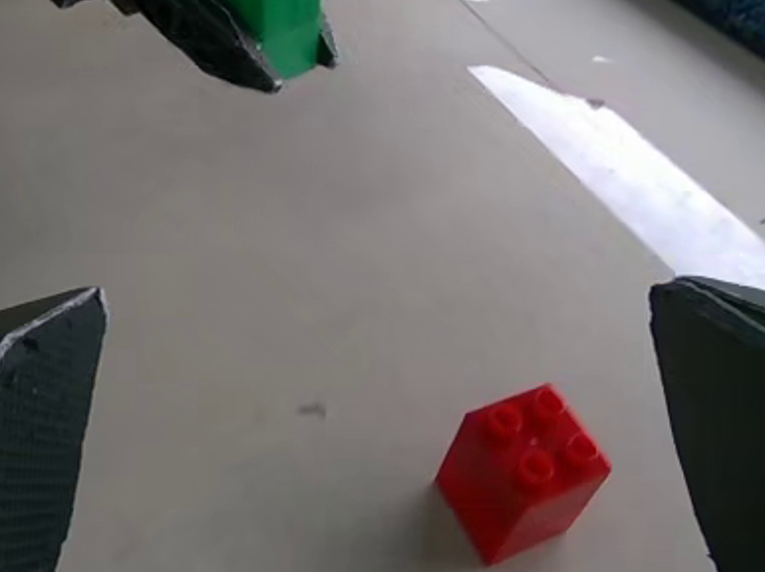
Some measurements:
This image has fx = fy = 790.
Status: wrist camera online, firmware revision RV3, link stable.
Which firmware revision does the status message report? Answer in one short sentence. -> The firmware revision is RV3.
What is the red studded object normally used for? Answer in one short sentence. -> It is a toy brick used for building things by snapping it together with others.
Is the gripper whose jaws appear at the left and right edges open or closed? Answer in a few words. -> It is open.
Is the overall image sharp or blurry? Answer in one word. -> Blurry
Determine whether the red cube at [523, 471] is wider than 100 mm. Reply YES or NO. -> NO.
